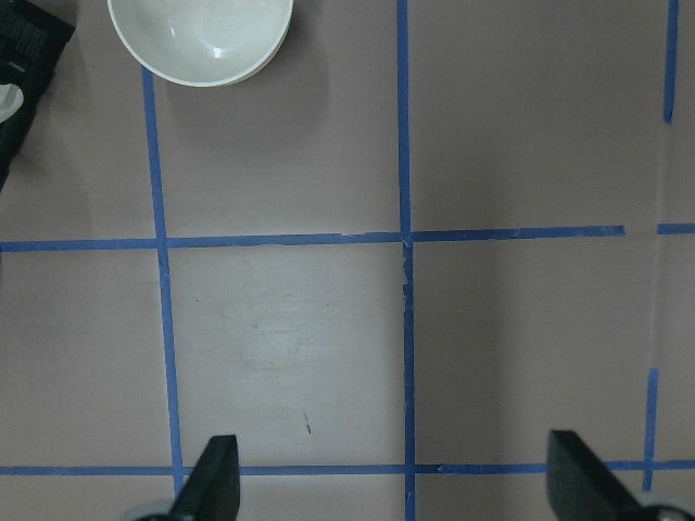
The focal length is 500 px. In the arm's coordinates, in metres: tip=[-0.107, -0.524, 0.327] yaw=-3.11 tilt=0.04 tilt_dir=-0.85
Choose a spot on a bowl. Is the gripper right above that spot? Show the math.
Bowl: at (193, 42)
Going straight down, the gripper lands at: (373, 292)
Offset right in the picture: about -0.164 m
Offset up in the picture: about 0.238 m
Picture right, in the arm's axes = (cos(yaw), sin(yaw)) = (cos(-3.11), sin(-3.11)) = (-1.000, -0.032)
Picture up, in the arm's axes = (-sin(yaw), cos(yaw)) = (0.032, -1.000)
Move = offset right * picture right + offset up * picture up = -0.164 * (-1.000, -0.032) + 0.238 * (0.032, -1.000) = (0.172, -0.233) m
Target = tip + move = (-0.107, -0.524) + (0.172, -0.233) = (0.065, -0.757) m
Distance to move = sqrt(0.172^2 + (-0.233)^2) = 0.290 m
Lined up (within 0.02 m)? 0.290 >= 0.02, so no
